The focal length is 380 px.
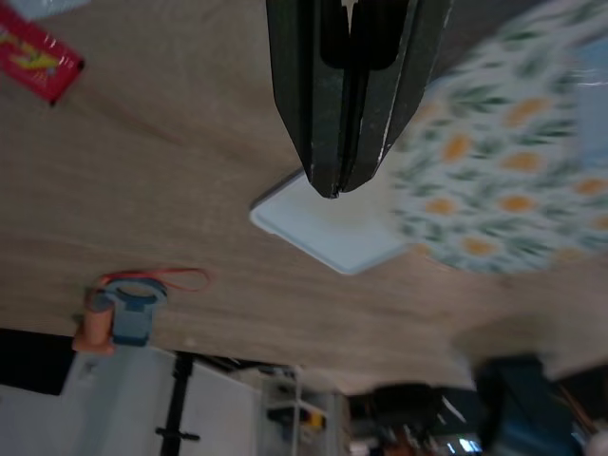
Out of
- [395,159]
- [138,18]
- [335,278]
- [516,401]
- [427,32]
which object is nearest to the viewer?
[427,32]

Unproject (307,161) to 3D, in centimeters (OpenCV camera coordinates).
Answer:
(0.1, -1.7, 9.0)

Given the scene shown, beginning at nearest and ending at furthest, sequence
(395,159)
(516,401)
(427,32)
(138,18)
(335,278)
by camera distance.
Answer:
(427,32), (138,18), (395,159), (335,278), (516,401)

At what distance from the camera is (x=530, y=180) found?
0.314m

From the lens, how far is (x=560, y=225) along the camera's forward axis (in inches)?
14.19

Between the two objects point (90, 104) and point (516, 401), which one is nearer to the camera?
point (90, 104)

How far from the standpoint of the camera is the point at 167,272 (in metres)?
0.407

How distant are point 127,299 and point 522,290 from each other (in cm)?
47.9

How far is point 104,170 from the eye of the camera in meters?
0.291

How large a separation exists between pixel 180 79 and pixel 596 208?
37.2 cm

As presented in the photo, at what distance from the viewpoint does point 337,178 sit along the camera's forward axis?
0.096 metres

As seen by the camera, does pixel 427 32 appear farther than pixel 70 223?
No

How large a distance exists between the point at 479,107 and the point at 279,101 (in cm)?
23.4

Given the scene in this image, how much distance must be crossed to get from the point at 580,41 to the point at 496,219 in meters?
0.164

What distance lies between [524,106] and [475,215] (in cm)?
11.2

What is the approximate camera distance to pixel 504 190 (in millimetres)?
324

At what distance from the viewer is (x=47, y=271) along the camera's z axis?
1.308ft

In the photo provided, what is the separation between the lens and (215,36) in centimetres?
21.7

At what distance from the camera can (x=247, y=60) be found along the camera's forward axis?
228 mm

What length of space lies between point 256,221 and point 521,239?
0.874 feet

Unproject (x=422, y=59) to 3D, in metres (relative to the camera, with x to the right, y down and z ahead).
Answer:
(0.021, -0.031, 0.067)

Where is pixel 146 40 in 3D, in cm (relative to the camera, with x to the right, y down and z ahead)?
(-9.2, -11.2, 21.6)

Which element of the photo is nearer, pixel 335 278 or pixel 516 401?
pixel 335 278
